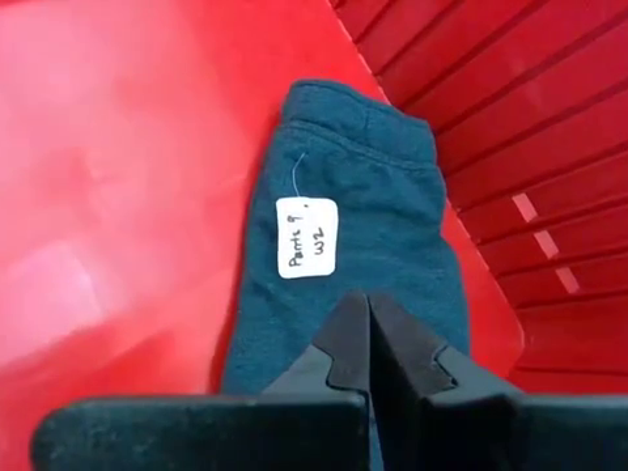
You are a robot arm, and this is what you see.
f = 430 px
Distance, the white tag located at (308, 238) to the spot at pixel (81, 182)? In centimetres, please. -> 12.8
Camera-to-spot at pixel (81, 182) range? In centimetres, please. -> 23.0
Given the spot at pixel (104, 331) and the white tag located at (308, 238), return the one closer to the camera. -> spot at pixel (104, 331)
